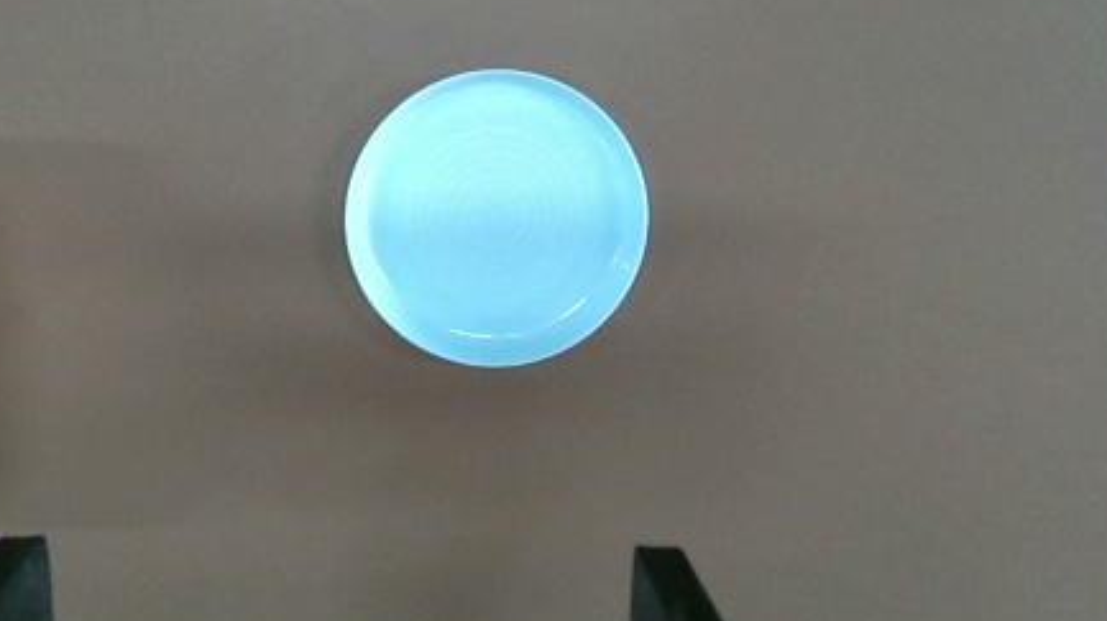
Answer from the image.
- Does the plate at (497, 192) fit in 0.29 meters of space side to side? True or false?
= True
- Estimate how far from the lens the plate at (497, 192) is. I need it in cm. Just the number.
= 61.3
